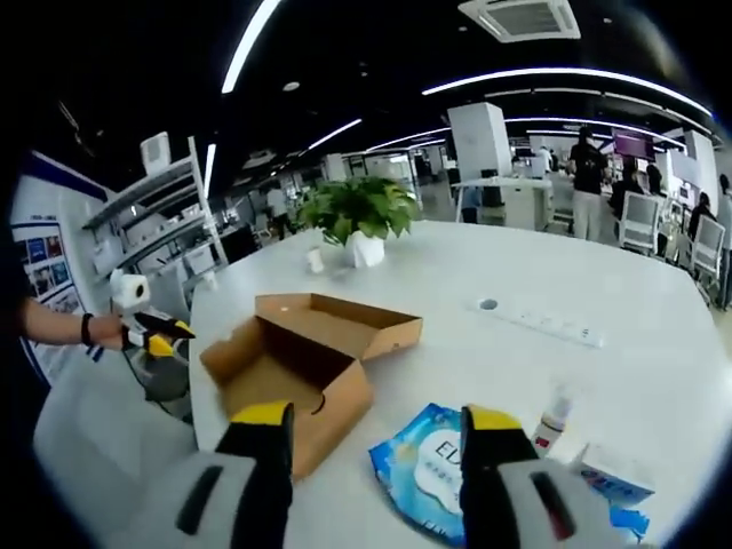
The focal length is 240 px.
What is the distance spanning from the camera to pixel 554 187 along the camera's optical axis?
2.059 metres

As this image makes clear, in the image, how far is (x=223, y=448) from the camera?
0.202 feet

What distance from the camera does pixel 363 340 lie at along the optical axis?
413 millimetres

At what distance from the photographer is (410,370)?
0.363 meters

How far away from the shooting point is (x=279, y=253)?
1.309 meters

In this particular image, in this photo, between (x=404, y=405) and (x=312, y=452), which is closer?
(x=312, y=452)

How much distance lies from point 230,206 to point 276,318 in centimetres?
629.5

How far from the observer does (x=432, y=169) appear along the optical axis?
18.239 feet

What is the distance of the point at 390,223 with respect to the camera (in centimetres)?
70.8

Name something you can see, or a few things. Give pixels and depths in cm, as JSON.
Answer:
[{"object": "power strip", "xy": [543, 323], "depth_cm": 36.9}, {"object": "small spray bottle", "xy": [553, 418], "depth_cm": 14.3}]

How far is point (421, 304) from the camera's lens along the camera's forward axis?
52.1 cm

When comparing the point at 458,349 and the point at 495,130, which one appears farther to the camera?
the point at 495,130

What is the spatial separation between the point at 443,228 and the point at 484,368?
2.779 ft

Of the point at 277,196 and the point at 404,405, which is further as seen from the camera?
the point at 277,196

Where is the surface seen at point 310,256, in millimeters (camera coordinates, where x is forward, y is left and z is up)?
(832, 235, 134)

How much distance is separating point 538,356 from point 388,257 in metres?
0.602

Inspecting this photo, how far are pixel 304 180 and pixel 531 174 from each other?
213.51 inches

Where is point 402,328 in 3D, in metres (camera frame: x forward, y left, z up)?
(0.338, -0.036, -0.049)
